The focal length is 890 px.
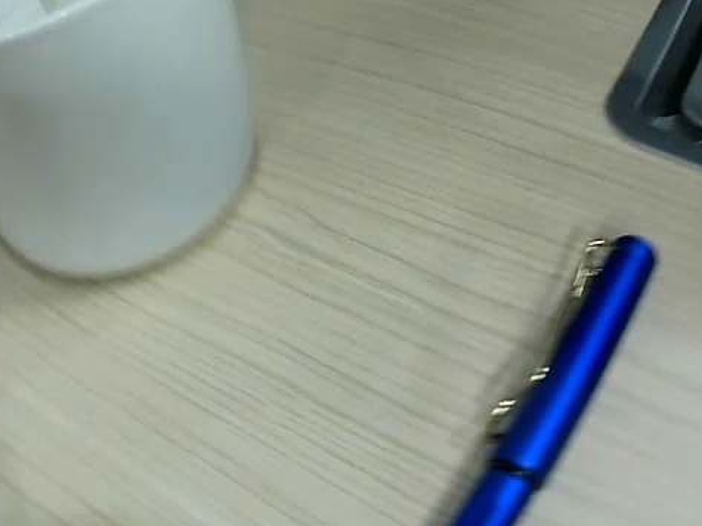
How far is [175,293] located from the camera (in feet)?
0.704

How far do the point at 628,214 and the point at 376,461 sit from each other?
0.283 ft

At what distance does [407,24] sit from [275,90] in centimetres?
4.8

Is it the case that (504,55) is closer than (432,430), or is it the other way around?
(432,430)

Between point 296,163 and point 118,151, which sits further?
point 296,163

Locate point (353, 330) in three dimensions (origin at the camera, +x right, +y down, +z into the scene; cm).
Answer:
(0.1, 1.5, 19.8)

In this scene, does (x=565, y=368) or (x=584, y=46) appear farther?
(x=584, y=46)

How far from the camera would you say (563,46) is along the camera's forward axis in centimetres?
24.9

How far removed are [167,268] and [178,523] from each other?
0.232ft

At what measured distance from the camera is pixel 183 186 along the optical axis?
0.197 m

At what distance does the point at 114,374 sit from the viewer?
0.662 ft

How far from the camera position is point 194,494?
0.179m

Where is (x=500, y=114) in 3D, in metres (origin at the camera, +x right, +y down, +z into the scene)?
(0.041, -0.040, 0.234)

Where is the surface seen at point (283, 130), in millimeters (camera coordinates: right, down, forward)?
(-19, -37, 246)

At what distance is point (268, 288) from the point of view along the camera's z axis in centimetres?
21.0

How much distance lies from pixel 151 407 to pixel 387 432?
55mm

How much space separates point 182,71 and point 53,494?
0.324 feet

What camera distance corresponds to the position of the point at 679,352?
0.589 feet

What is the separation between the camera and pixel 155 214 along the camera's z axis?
0.648 ft

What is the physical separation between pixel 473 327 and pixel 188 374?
66 millimetres

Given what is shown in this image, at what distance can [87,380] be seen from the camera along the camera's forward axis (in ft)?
0.663
